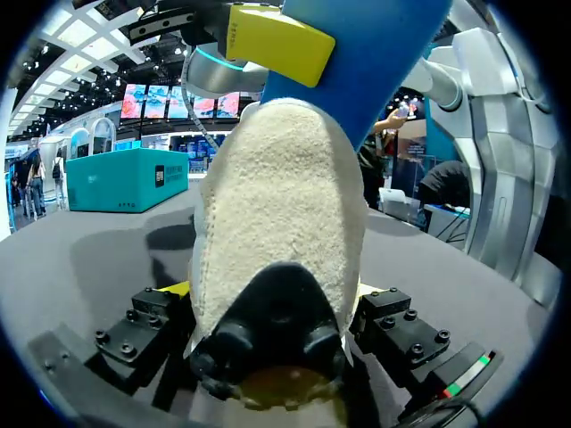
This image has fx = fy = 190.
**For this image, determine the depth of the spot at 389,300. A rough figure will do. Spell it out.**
sixty-five millimetres

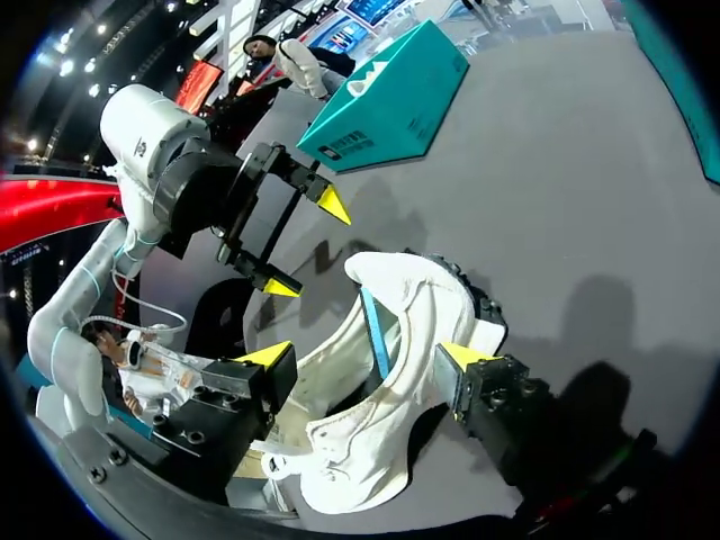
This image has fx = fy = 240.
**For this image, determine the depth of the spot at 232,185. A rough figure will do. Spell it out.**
one hundred eighty-five millimetres

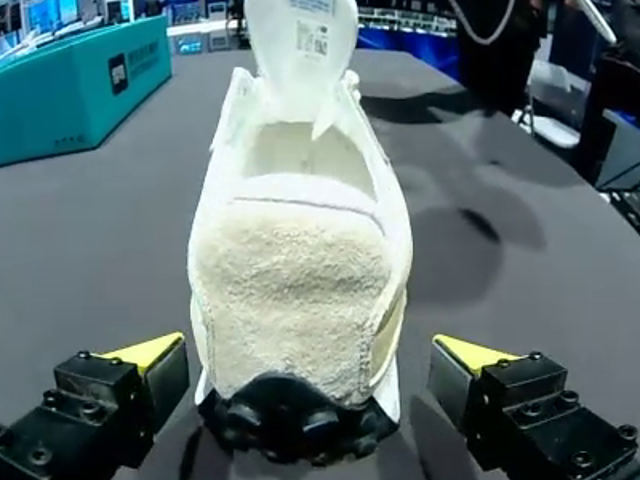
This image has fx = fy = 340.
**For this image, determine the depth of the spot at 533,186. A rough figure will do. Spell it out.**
three hundred two millimetres

